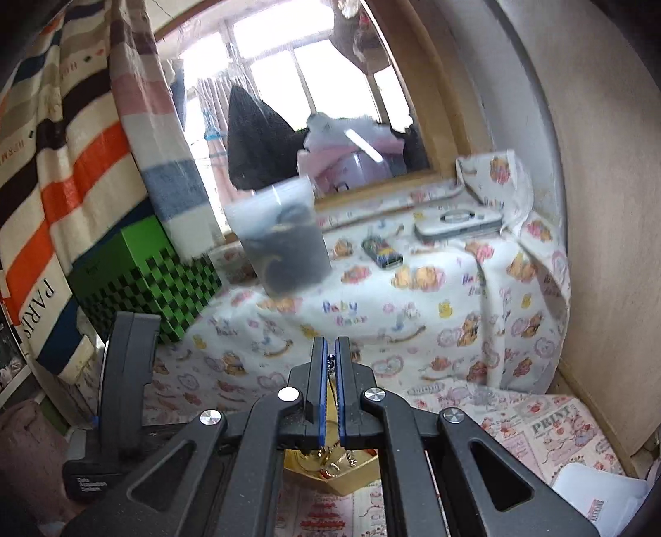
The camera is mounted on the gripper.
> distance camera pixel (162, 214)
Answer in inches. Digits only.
8.9
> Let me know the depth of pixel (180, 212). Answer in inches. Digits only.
9.4
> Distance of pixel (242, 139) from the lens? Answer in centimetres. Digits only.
51.9
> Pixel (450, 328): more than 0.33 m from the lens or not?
No
